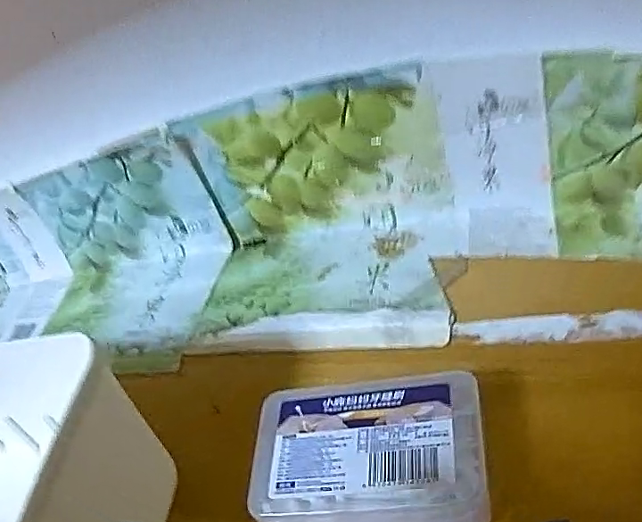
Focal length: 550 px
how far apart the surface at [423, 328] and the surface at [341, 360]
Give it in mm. It's about 44 millimeters.
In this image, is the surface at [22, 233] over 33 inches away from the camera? no
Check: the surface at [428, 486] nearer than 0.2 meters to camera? yes
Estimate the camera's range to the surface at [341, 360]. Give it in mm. Its depth is about 269 millimeters.
